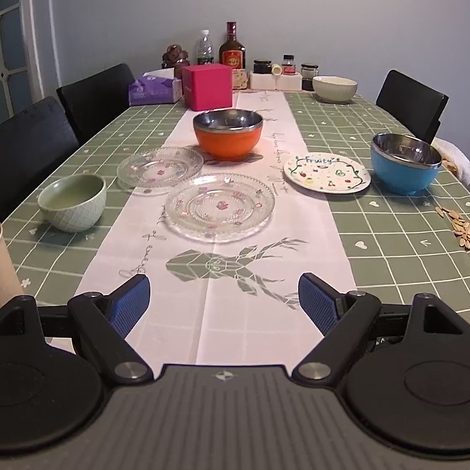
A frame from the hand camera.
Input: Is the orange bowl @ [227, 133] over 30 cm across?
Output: no
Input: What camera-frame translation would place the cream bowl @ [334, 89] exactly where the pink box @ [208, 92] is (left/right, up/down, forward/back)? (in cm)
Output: left by 38.6 cm, down by 4.5 cm, back by 4.5 cm
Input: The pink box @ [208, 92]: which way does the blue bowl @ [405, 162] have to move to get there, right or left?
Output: left
